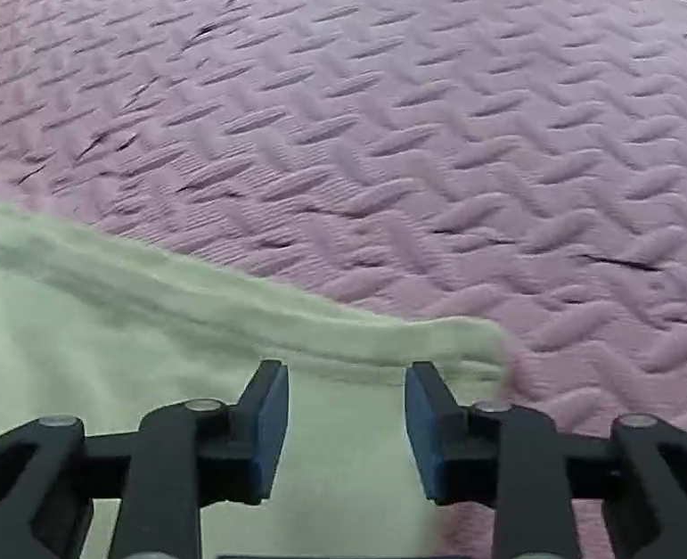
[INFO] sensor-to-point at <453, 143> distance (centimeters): 27.8
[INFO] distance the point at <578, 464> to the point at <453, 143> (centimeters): 21.3
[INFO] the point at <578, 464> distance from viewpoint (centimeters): 8.2
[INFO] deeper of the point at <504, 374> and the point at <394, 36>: point at <394, 36>
